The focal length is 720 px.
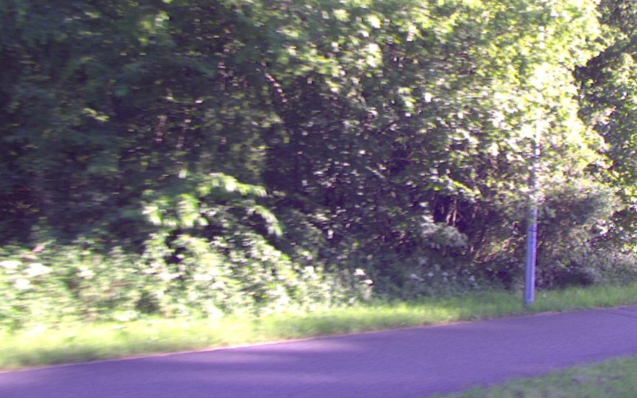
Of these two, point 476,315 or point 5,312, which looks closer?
point 5,312

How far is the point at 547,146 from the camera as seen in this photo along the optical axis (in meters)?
14.4

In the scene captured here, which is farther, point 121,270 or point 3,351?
point 121,270

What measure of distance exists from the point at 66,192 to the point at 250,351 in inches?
148

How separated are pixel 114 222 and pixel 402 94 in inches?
172

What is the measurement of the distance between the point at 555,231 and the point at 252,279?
6.80 m

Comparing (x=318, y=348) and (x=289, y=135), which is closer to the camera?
(x=318, y=348)

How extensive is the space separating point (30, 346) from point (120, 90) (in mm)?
5151

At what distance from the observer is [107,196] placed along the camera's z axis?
34.1 ft

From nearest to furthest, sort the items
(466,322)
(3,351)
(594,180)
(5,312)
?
(3,351)
(5,312)
(466,322)
(594,180)

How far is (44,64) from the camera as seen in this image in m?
11.4

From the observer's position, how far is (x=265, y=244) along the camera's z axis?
34.4ft

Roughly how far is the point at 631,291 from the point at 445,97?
6855 millimetres

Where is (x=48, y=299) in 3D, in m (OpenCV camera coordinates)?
(-3.19, 1.15, 8.65)

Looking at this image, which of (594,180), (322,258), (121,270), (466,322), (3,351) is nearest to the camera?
(3,351)

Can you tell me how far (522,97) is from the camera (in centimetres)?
1085

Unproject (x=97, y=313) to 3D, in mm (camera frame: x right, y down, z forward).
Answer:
(-2670, 1345, 8807)

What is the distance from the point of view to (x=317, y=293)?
421 inches

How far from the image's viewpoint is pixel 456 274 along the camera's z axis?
45.7 feet

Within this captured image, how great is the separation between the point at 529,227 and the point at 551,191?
1.93 m

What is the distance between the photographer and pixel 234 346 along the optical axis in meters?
8.08

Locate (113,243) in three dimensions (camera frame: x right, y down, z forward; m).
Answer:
(-2.85, 0.61, 10.17)

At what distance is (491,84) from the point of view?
10341 millimetres
